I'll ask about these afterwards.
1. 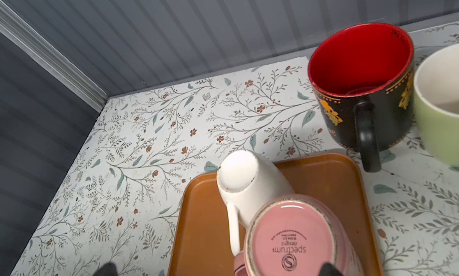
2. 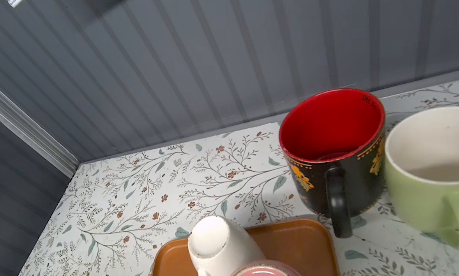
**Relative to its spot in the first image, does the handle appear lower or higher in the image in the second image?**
lower

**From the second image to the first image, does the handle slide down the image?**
no

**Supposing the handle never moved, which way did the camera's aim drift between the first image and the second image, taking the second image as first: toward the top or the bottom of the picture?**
the bottom

